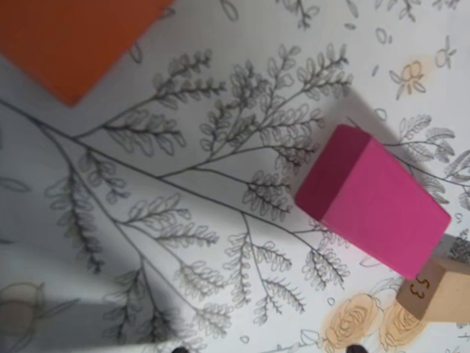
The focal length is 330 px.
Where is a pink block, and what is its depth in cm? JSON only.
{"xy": [361, 195], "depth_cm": 9.8}
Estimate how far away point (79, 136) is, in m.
0.072
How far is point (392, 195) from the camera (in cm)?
10.4
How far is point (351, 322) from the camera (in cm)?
14.2
